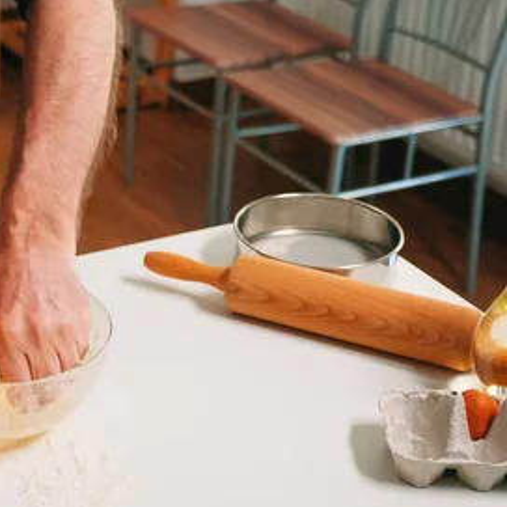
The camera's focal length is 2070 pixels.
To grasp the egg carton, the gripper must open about 0.08m.
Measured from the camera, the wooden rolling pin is 1.91m away.
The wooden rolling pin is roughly 0.05m across.
